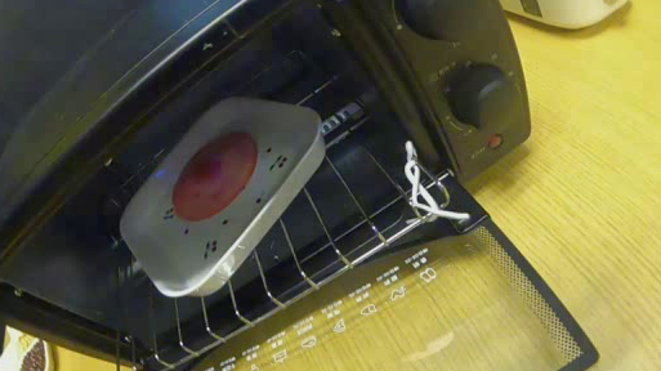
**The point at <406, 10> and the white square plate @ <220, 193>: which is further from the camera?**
The white square plate @ <220, 193>

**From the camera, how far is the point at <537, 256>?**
0.213m

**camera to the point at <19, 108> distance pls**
0.497m

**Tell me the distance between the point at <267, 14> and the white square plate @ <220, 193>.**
0.155m

